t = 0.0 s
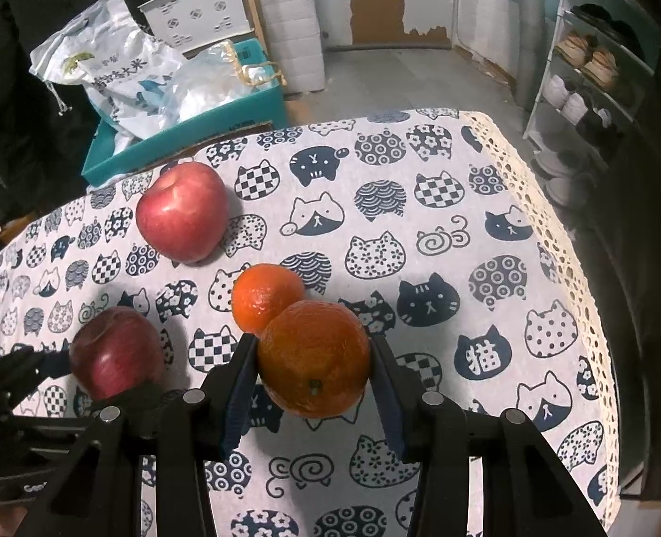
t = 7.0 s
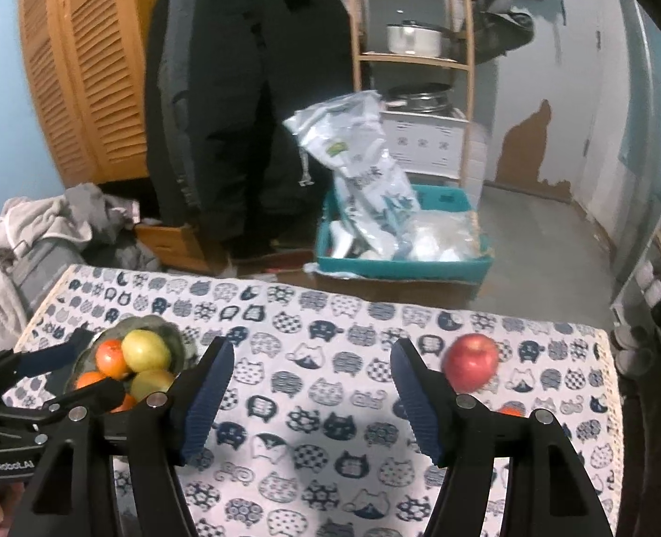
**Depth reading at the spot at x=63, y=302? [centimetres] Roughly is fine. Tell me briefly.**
Somewhere near 45 cm.

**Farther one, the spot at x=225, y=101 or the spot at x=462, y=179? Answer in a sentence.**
The spot at x=462, y=179 is the farther one.

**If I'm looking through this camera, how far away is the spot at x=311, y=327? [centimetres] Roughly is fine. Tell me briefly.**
About 40 cm from the camera.

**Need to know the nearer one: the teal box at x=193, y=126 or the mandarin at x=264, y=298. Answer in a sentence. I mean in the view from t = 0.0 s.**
The mandarin is closest.

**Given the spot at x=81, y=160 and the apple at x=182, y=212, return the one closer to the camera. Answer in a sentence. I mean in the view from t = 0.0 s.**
The apple at x=182, y=212 is nearer.

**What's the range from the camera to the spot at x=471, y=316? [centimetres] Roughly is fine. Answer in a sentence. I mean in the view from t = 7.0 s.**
I'd say 38 cm.

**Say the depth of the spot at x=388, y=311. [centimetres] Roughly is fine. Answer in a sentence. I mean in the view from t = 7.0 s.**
It's roughly 40 cm from the lens.

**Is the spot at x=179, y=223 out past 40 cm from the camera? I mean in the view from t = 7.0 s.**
yes

